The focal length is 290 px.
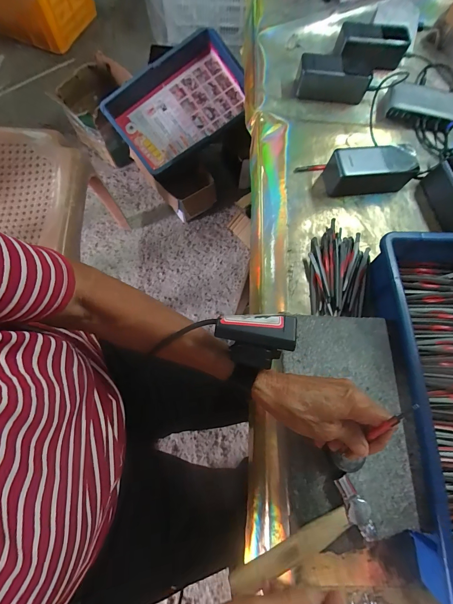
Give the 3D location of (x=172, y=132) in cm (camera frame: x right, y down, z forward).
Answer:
(-17.6, -55.1, 93.1)

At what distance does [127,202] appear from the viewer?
1.053 metres

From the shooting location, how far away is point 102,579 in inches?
12.58

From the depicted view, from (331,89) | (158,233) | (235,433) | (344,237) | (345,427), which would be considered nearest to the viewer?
(345,427)

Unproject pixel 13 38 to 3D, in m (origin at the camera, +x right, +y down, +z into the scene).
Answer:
(-0.844, -1.041, 1.135)

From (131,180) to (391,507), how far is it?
3.745 ft

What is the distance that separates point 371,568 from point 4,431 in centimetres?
41.1

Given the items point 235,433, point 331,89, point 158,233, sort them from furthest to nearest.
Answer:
point 158,233 → point 235,433 → point 331,89

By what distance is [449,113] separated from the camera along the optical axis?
0.511m

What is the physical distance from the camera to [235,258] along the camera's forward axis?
1.010 metres

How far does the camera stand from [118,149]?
3.435 ft

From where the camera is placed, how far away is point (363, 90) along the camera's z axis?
528mm

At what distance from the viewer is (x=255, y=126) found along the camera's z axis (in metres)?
0.544

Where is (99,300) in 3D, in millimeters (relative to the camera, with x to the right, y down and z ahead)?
(-115, -1, 260)

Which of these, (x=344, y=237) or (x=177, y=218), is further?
(x=177, y=218)

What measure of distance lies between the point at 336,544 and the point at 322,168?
50.4 centimetres

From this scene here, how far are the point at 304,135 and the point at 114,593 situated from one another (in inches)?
27.30

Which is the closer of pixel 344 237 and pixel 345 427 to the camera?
pixel 345 427

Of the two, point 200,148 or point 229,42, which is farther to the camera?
point 229,42

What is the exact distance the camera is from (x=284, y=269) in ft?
1.422

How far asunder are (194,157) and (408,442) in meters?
0.934

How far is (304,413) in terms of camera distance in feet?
0.783

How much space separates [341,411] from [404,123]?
54.9cm
